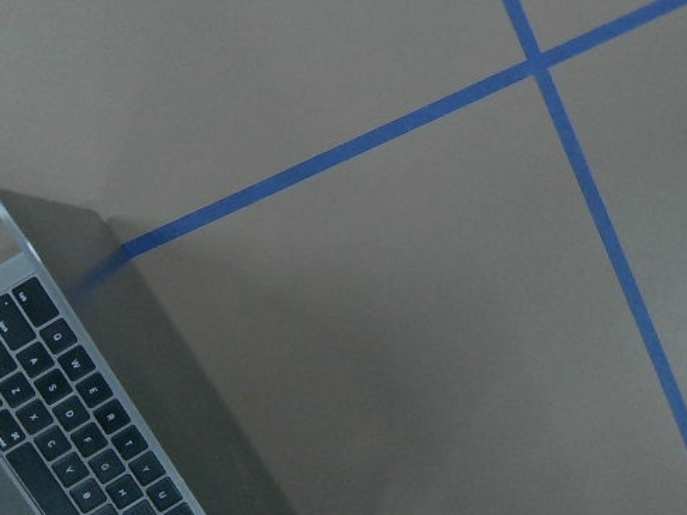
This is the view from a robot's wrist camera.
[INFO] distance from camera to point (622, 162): 413 mm.
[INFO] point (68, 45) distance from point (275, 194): 148 mm.
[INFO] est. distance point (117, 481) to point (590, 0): 409 mm.
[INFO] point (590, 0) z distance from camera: 398 mm.
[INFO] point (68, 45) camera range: 374 mm.
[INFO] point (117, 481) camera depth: 392 mm.
